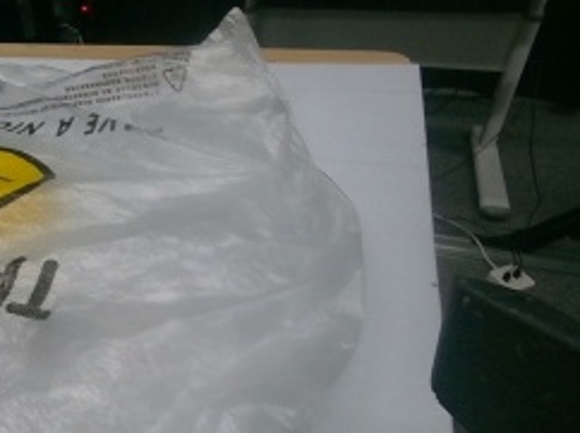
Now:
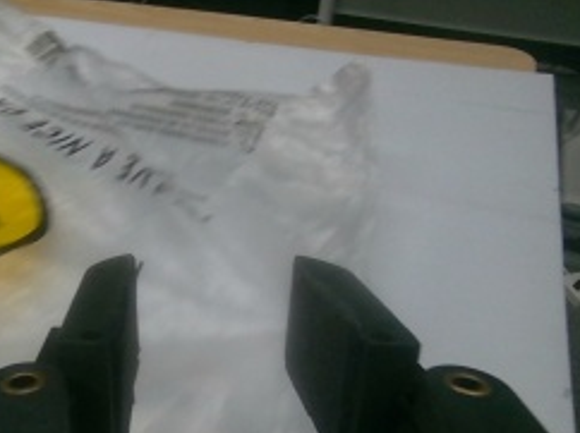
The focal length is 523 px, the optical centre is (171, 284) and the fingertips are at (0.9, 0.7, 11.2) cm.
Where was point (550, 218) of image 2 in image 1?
[419, 165]
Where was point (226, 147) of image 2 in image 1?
[159, 94]
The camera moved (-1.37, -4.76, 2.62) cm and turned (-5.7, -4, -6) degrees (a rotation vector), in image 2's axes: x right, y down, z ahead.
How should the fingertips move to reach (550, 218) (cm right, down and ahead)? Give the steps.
Match in image 1: (419, 165)
Lens distortion: small
Corrected for the turn = (419, 165) rotated by (5.7, 4, 6) degrees = (487, 134)
Disparity in y = 134 − 218 = -84 px
Pixels from centre = 134 − 284 = -150 px
Depth = (focal length × move down − pixels from centre × move ahead) / disparity = (523 × (-4.76) − (-150) × 2.62) / (-84) = (-2489.48 − (-393)) / (-84) = -2096.48 / (-84) = 25.0 cm
Right of the camera ≈ 18.3 cm
Down from the camera ≈ -3.2 cm
Offset = (right, down, depth) − fingertips = (18.3, -3.2, 25.0) − (0.9, 0.7, 11.2) = (17.4, -3.9, 13.8) cm
Between the fingers? no
